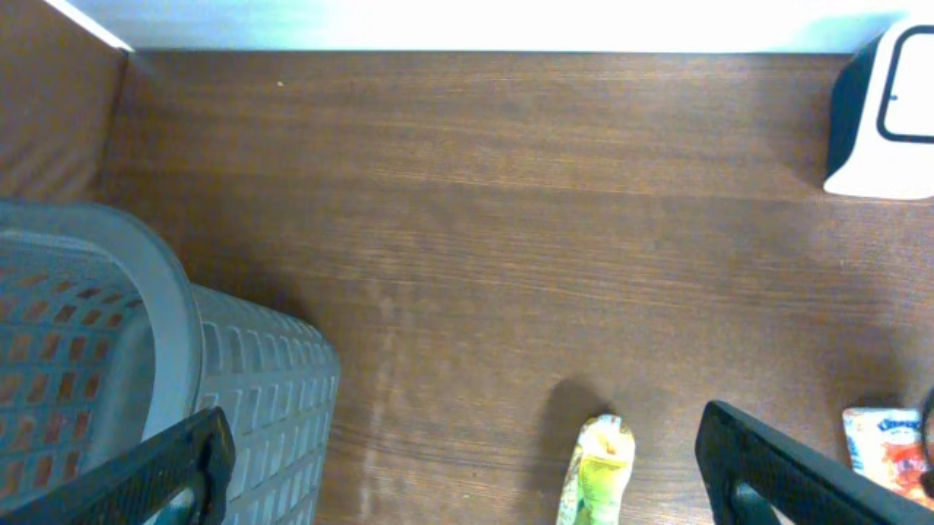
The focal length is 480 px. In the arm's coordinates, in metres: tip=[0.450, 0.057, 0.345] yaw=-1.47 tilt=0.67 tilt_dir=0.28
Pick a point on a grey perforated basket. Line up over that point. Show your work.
Grey perforated basket: at (263, 394)
Going straight down, the gripper lands at: (521, 377)
Error right in the picture ≈ -0.154 m
Error up in the picture ≈ -0.009 m
Picture right, in the arm's axes = (cos(yaw), sin(yaw)) = (cos(-1.47), sin(-1.47)) = (0.101, -0.995)
Picture up, in the arm's axes = (-sin(yaw), cos(yaw)) = (0.995, 0.101)
Move = error right × picture right + error up × picture up = -0.154 × (0.101, -0.995) + (-0.009) × (0.995, 0.101) = (-0.025, 0.152) m
New position = tip + move = (0.450, 0.057) + (-0.025, 0.152) = (0.425, 0.209) m
Length of the move = √((-0.025)² + 0.152²) = 0.154 m
Already lined up (within 0.02 m)? 0.154 ≥ 0.02, so no
